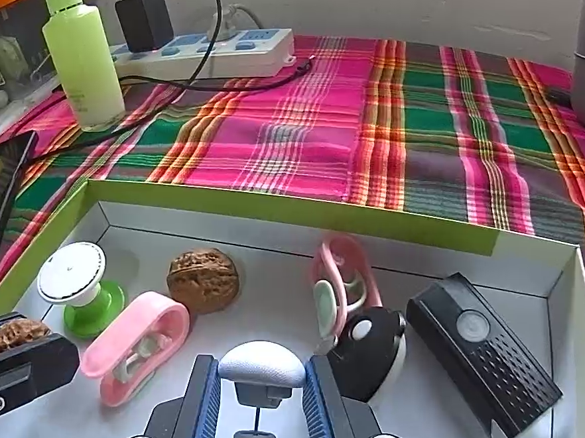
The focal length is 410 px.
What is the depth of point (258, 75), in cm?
34.4
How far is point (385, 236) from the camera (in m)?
0.163
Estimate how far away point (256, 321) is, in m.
0.172
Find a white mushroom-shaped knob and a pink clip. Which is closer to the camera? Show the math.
White mushroom-shaped knob: pixel (265, 373), depth ≈ 10.9 cm
Pink clip: pixel (151, 328), depth ≈ 15.7 cm
Comparison: 10.9 < 15.7
Closer: white mushroom-shaped knob
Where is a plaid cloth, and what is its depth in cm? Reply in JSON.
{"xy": [457, 134], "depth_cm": 24.1}
